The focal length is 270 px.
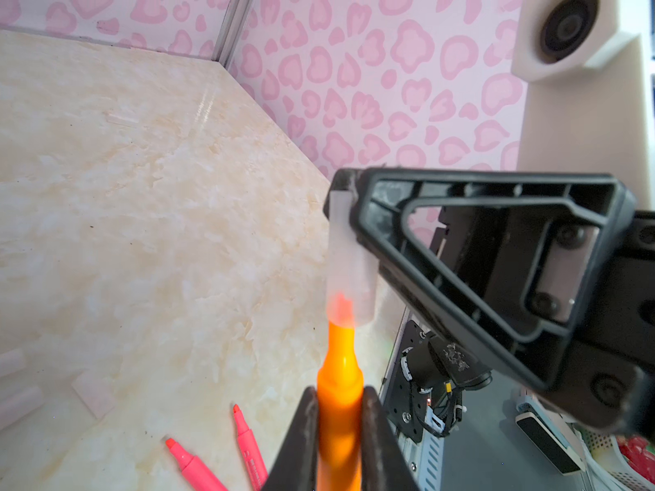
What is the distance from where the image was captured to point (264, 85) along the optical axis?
726mm

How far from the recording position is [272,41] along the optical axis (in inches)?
26.51

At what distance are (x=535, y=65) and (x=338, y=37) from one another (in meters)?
0.618

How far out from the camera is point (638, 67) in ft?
0.290

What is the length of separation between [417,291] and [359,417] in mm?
40

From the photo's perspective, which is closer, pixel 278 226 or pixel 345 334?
pixel 345 334

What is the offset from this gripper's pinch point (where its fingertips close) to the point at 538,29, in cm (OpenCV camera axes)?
(8.2, -13.3, 1.3)

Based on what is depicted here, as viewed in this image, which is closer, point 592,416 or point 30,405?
point 592,416

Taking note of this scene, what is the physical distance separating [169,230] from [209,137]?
0.746ft

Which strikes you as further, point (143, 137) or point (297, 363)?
point (143, 137)

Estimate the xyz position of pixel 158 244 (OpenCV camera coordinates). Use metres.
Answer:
(-0.204, -0.001, 0.342)

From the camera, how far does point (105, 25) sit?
1.665ft

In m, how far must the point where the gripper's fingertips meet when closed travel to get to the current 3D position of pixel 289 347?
0.285

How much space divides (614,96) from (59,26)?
708 millimetres

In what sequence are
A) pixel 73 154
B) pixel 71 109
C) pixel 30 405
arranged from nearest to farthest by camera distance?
pixel 30 405 < pixel 73 154 < pixel 71 109

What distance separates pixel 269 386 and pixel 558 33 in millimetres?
354

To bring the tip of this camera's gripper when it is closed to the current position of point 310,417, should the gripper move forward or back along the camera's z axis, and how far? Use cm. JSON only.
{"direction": "back", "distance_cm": 1.8}

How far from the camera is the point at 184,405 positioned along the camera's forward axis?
267 mm

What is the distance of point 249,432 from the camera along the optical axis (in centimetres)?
27.4

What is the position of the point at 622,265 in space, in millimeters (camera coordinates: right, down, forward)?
(91, 6, 81)

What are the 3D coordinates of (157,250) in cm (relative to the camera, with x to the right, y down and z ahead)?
(-20.3, 0.5, 33.9)

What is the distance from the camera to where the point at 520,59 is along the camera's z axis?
0.113 m

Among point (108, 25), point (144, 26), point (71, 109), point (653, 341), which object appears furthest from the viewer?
point (144, 26)

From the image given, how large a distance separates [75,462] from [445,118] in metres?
0.697

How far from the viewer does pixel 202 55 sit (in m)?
0.697

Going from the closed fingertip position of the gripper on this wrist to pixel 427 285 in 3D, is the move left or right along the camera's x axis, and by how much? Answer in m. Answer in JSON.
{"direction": "right", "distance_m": 0.024}

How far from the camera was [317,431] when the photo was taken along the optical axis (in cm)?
7.6
